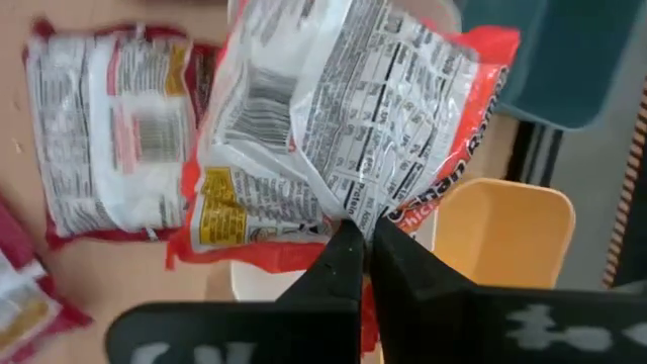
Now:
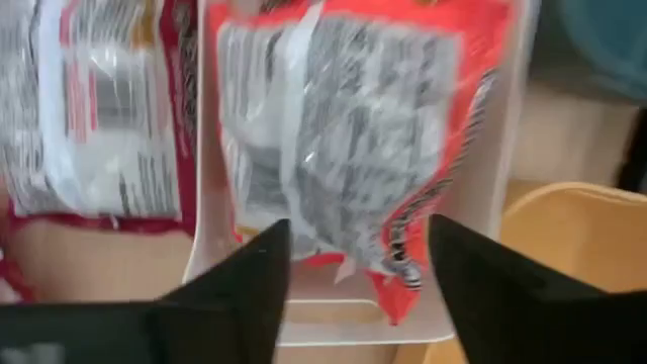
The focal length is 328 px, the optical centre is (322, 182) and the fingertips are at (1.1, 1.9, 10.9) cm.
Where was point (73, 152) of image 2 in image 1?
[122, 181]
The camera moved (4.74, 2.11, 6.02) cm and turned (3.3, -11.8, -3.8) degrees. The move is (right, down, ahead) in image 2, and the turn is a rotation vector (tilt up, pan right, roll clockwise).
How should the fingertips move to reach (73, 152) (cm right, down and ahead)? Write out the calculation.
Same point in image 1: (122, 181)
Lens distortion: small
Without the rotation = (122, 181) rotated by (-3.3, 11.8, 3.8) degrees = (205, 189)
Parallax in x = 205 − 73 = 132 px
Pixels from centre = 205 − 322 = -117 px
Depth = (focal length × move right − pixels from centre × move ahead) ÷ parallax = (328 × 4.74 − (-117) × 6.02) ÷ 132 = (1554.72 − (-704.34)) ÷ 132 = 2259.06 ÷ 132 = 17.1 cm
Right of the camera ≈ -13.2 cm
Down from the camera ≈ -1.6 cm
Offset = (right, down, depth) − fingertips = (-13.2, -1.6, 17.1) − (1.1, 1.9, 10.9) = (-14.3, -3.5, 6.2) cm
Between the fingers? no
